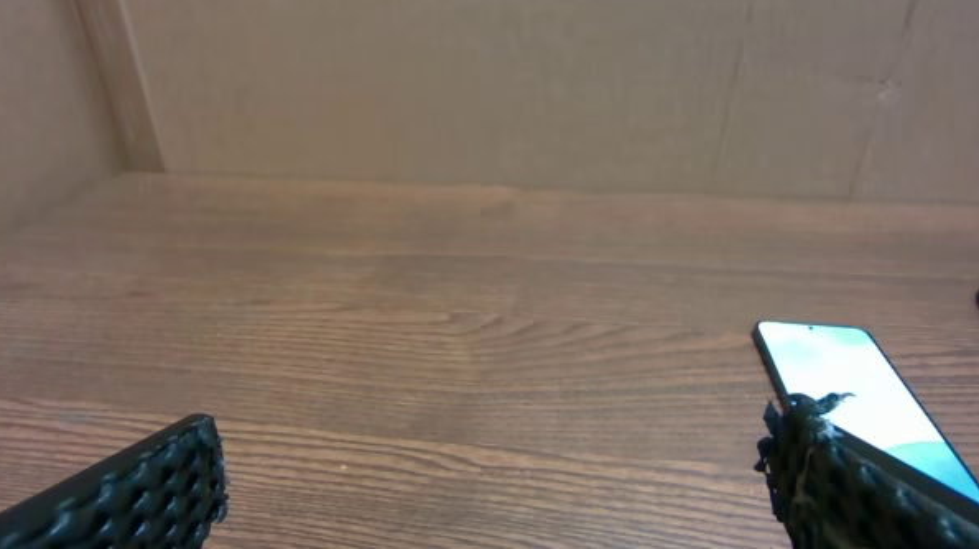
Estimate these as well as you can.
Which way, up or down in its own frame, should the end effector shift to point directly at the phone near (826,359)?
down
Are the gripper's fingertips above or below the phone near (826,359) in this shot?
below
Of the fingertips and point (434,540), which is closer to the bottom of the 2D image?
point (434,540)
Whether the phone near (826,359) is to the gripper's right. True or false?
true
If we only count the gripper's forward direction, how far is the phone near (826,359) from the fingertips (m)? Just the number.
0.21
